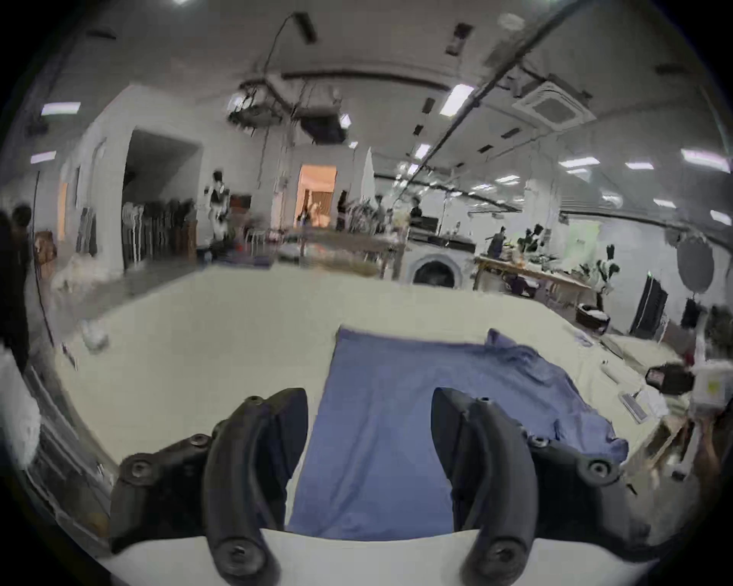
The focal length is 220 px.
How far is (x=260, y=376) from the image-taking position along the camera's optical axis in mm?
374

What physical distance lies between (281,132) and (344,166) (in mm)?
2179

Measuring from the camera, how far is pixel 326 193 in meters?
6.081

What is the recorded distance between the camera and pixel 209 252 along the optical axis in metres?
2.982

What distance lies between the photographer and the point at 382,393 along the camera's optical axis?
0.391m

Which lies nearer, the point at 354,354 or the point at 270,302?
the point at 354,354

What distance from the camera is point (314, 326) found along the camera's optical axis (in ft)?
1.954

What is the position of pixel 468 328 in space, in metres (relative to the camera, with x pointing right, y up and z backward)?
(0.365, -0.126, -0.723)

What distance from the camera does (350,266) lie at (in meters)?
2.026

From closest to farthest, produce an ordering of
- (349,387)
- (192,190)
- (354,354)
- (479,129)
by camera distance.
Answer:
1. (349,387)
2. (354,354)
3. (192,190)
4. (479,129)

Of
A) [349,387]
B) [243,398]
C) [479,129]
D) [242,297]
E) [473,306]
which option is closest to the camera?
[243,398]

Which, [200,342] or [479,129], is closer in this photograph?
[200,342]

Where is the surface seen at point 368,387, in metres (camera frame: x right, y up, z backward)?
(0.002, -0.185, -0.401)

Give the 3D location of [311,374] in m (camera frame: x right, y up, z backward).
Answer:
(-0.112, -0.164, -0.415)

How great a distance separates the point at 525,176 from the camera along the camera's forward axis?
5.346 m

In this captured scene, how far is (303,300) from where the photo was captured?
74.6 centimetres

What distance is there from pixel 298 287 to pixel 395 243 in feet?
3.452

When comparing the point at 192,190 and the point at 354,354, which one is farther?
the point at 192,190

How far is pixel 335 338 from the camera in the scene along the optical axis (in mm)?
554

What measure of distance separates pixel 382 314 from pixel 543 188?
758.9 cm

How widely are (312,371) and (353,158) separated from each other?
265.82 inches

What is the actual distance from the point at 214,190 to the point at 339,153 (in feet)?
13.631

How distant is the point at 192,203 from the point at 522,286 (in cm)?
682.4
